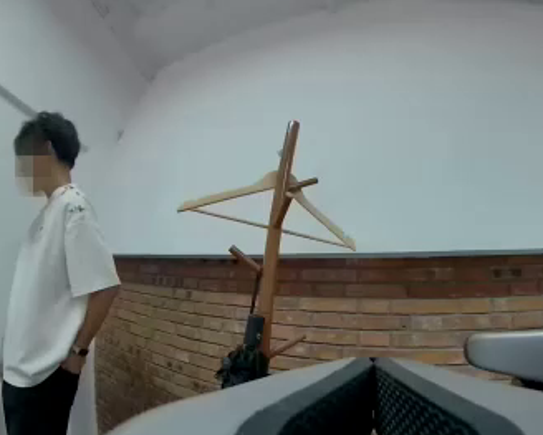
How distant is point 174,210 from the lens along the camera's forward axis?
4.289 ft

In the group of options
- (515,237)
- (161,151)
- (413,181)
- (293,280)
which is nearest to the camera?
(515,237)

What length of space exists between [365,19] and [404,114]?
88.9 centimetres

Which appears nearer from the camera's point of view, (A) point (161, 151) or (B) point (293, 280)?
(B) point (293, 280)

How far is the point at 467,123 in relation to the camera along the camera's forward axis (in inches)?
27.74

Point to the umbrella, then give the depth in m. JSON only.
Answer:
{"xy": [247, 356], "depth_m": 0.442}

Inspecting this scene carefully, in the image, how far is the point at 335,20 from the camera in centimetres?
136.1

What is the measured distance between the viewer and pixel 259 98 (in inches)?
52.42

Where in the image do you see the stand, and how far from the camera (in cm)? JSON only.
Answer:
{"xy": [275, 235], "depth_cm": 57.0}

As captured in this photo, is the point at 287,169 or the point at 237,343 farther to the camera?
the point at 237,343

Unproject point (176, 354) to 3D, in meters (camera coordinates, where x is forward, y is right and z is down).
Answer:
(1.190, -0.505, 0.650)

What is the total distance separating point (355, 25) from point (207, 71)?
105.3 cm

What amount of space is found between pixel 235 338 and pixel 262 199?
592 millimetres

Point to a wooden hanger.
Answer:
(260, 194)

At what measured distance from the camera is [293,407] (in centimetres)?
6.6

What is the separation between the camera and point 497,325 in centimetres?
53.9

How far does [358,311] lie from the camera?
0.816m

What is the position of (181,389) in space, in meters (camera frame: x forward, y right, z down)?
(1.112, -0.491, 0.798)

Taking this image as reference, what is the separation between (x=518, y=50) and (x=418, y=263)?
1.181 metres

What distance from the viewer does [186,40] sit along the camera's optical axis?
1.989m
